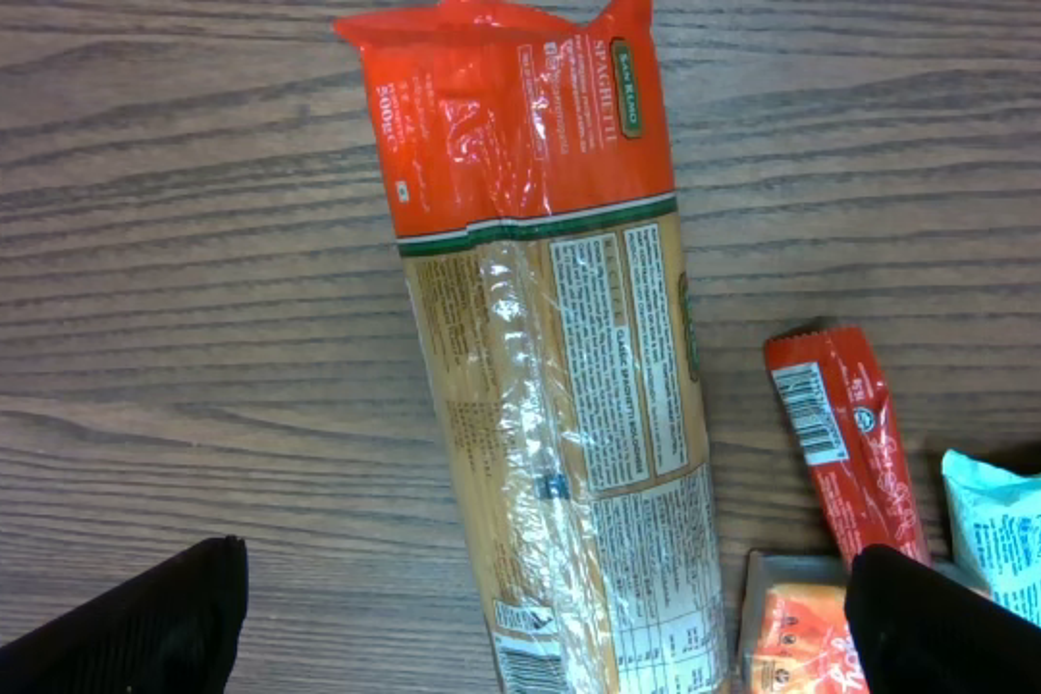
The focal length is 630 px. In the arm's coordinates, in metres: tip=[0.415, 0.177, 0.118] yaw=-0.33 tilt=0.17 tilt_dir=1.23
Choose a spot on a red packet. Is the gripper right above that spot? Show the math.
Red packet: pixel (824, 369)
Spot straight below the gripper: (552, 391)
Error right in the image ~ 0.085 m
Error up in the image ~ 0.003 m
Image right, in the arm's axes = (cos(yaw), sin(yaw)) = (cos(-0.33), sin(-0.33)) = (0.946, -0.324)
Image up, in the arm's axes = (-sin(yaw), cos(yaw)) = (0.324, 0.946)
Move = error right * image right + error up * image up = 0.085 * (0.946, -0.324) + 0.003 * (0.324, 0.946) = (0.081, -0.025) m
New position = tip + move = (0.415, 0.177) + (0.081, -0.025) = (0.496, 0.152) m
Distance to move = sqrt(0.081**2 + (-0.025)**2) = 0.085 m
Lined up (within 0.02 m)? 0.085 >= 0.02, so no
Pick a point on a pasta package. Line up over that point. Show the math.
Pasta package: pixel (515, 99)
Spot straight below the gripper: (552, 391)
Error right in the image ~ -0.010 m
Error up in the image ~ 0.078 m
Image right, in the arm's axes = (cos(yaw), sin(yaw)) = (cos(-0.33), sin(-0.33)) = (0.946, -0.324)
Image up, in the arm's axes = (-sin(yaw), cos(yaw)) = (0.324, 0.946)
Move = error right * image right + error up * image up = -0.010 * (0.946, -0.324) + 0.078 * (0.324, 0.946) = (0.016, 0.077) m
New position = tip + move = (0.415, 0.177) + (0.016, 0.077) = (0.431, 0.254) m
Distance to move = sqrt(0.016**2 + 0.077**2) = 0.079 m
Lined up before moving (within 0.02 m)? 0.079 >= 0.02, so no
